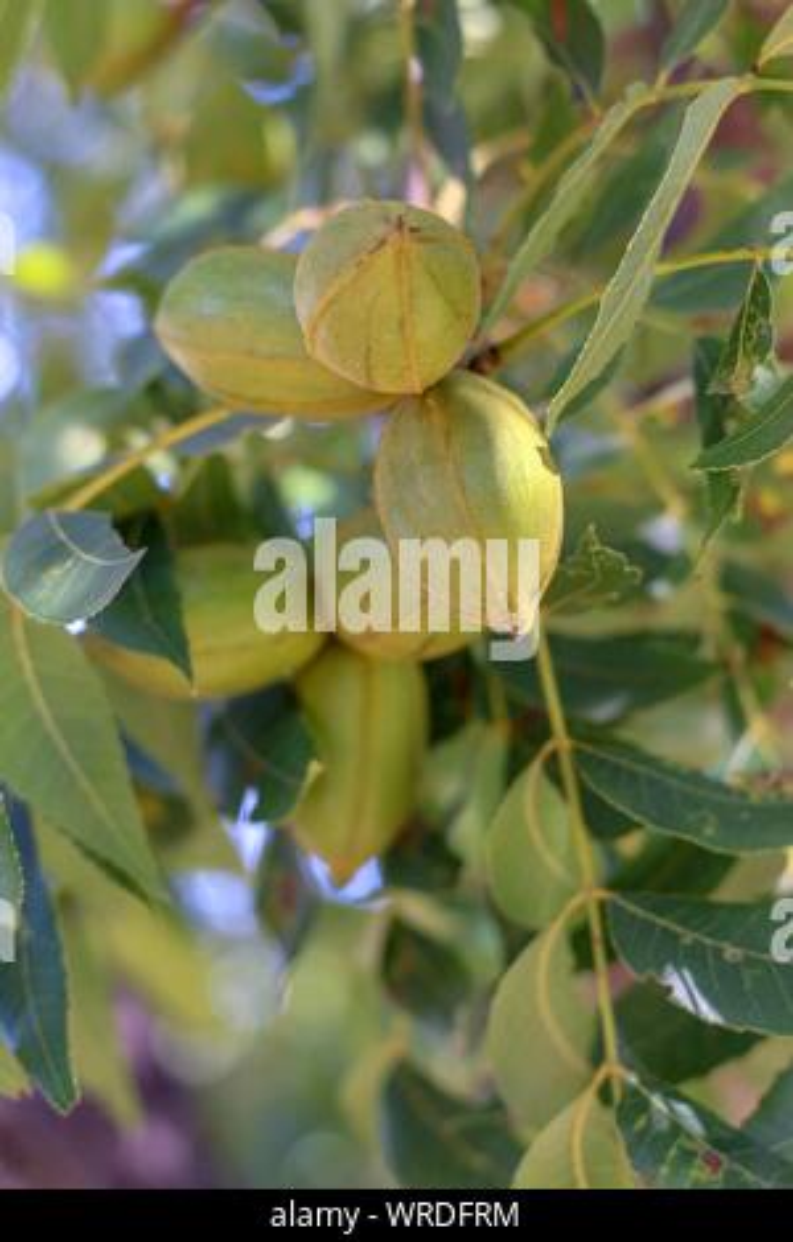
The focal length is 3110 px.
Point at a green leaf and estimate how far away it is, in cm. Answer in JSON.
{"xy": [646, 244], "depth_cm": 48.2}
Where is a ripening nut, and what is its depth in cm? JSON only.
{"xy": [474, 490], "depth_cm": 49.0}
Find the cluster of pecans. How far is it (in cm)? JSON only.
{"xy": [426, 482], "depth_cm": 49.5}
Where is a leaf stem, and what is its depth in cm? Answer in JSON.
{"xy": [585, 857], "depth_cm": 56.3}
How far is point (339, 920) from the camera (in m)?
0.75
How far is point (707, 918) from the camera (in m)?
0.55
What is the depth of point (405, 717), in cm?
59.2
